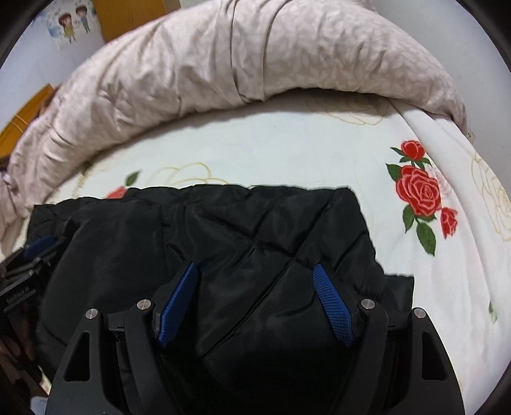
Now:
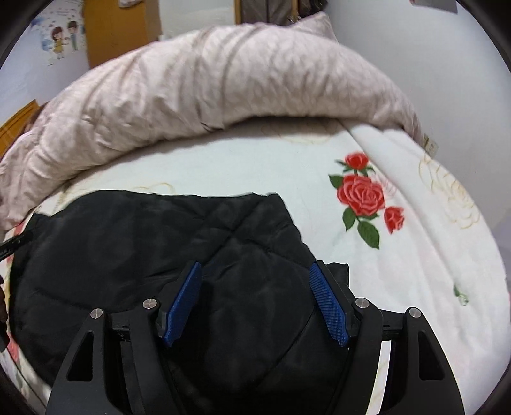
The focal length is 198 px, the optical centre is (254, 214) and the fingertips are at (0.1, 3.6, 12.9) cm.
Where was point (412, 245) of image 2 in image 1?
[461, 253]
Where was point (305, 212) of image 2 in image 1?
[365, 207]
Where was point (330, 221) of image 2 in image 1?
[390, 220]
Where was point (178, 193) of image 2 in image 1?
[216, 177]
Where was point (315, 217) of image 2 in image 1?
[376, 213]
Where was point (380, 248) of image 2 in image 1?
[435, 255]
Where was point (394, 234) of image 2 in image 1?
[448, 240]
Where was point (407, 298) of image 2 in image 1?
[451, 311]
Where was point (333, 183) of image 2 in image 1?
[392, 174]
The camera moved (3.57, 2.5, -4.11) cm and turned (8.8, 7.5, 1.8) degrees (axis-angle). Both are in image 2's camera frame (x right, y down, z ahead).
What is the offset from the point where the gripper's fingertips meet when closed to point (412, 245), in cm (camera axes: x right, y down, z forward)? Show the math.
Same point in image 1: (461, 253)
Lens distortion: too large to triangulate
Depth ≈ 21.5 cm
Right of the camera ≈ 22.8 cm
Down from the camera ≈ 4.5 cm
From the fingertips = (right, down, depth) - fingertips = (22.8, 4.5, 21.5) - (0.1, 3.6, 12.9) = (22.7, 0.9, 8.6) cm
Is that point where the fingertips would close? no
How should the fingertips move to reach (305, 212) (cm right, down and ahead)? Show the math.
Same point in image 1: (365, 207)
Lens distortion: too large to triangulate
Depth ≈ 27.7 cm
Right of the camera ≈ 7.3 cm
Down from the camera ≈ -0.2 cm
From the fingertips = (right, down, depth) - fingertips = (7.3, -0.2, 27.7) - (0.1, 3.6, 12.9) = (7.2, -3.8, 14.8) cm
Is that point where the fingertips would close? no
